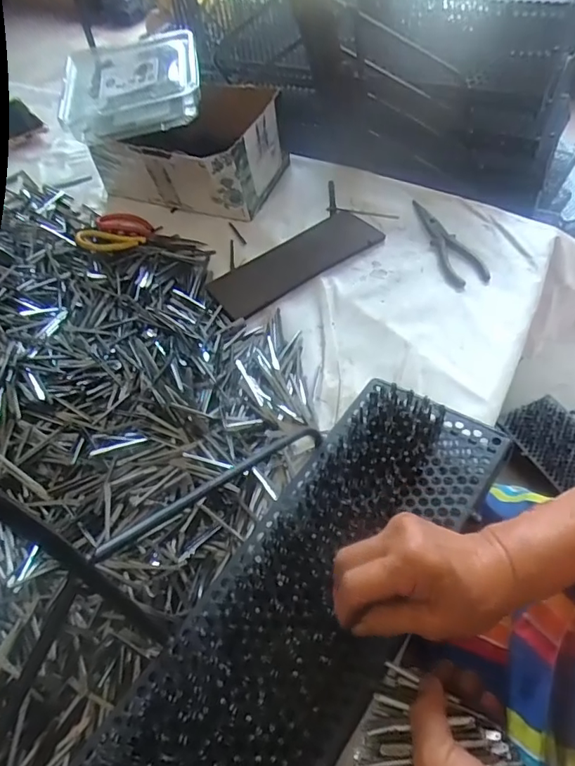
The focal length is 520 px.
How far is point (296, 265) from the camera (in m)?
0.742
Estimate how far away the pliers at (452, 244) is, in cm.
74.1
